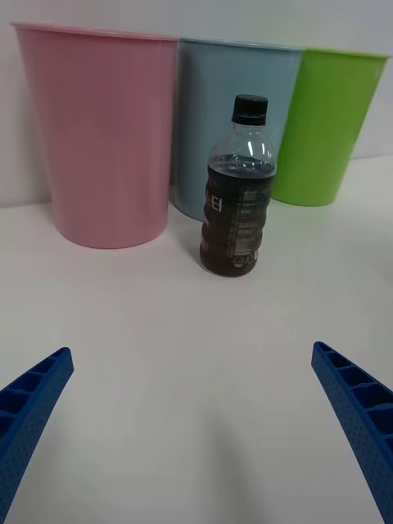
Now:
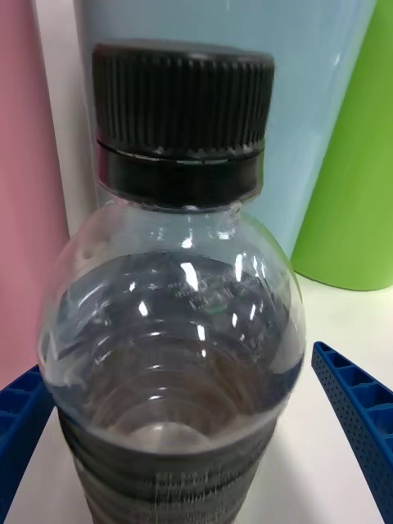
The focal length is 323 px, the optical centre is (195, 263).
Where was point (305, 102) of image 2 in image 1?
[274, 105]
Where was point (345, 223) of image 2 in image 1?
[299, 166]
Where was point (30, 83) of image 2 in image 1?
[173, 99]
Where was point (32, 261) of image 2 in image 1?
[165, 173]
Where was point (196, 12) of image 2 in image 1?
[236, 75]
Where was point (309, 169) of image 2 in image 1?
[278, 133]
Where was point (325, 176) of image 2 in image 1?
[287, 141]
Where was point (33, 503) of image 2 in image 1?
[176, 265]
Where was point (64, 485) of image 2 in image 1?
[185, 261]
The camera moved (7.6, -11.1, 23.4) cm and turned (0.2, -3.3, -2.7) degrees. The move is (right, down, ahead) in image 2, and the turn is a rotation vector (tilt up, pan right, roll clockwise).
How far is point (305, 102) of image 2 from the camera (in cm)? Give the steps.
Match in image 1: (274, 105)
Lens distortion: small
With the camera's turn undone = (274, 105) rotated by (-0.2, 3.3, 2.7) degrees = (301, 108)
Parallax in y = 108 − 102 = 6 px, too small to triangulate
Depth by eye ≈ 15.4 cm
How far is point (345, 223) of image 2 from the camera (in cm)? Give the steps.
Match in image 1: (299, 166)
Lens distortion: small
With the camera's turn undone = (299, 166) rotated by (-0.2, 3.3, 2.7) degrees = (324, 171)
Parallax in y = 171 − 223 = -52 px
Pixels from centre = 171 − 263 = -92 px
Depth = (focal length × move down − pixels from centre × move ahead) / parallax = (323 × (-11.1) − (-92) × 23.4) / (-52) = (-3585.3 − (-2152.8)) / (-52) = -1432.5 / (-52) = 27.5 cm
